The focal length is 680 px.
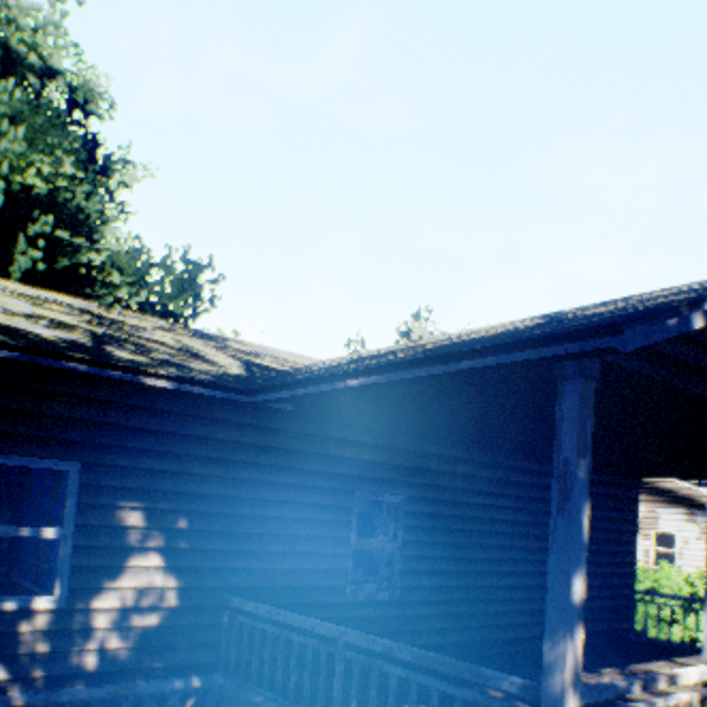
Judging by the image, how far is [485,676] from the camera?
198 inches

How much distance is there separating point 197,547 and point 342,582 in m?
2.40

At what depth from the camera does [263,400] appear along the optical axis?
289 inches

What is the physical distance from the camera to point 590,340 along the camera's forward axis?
4408 mm

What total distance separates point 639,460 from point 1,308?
9.86 m

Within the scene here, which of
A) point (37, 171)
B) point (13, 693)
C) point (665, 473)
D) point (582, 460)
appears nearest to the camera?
point (582, 460)

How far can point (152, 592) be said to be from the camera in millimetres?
7720

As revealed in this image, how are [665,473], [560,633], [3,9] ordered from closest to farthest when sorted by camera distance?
[560,633] < [665,473] < [3,9]

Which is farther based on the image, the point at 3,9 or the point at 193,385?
the point at 3,9

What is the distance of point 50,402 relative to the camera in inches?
290

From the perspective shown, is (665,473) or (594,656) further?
(665,473)

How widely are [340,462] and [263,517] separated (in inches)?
59.2

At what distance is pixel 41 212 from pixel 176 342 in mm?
20451

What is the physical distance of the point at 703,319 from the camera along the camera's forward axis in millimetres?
5127

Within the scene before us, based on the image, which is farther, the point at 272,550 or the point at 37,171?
the point at 37,171

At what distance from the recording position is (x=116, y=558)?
24.7 ft

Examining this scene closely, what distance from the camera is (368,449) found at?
1014 cm

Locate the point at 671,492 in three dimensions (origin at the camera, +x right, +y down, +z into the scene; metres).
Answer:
(13.22, 5.93, 28.13)

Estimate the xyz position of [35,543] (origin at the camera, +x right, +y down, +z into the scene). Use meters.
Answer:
(-7.22, 4.36, 14.83)

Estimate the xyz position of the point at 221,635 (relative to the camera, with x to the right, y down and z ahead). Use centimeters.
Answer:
(-168, 360, 817)

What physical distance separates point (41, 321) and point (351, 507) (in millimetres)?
4782

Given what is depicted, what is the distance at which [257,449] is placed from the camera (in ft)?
29.3

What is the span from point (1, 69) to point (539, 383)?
123ft
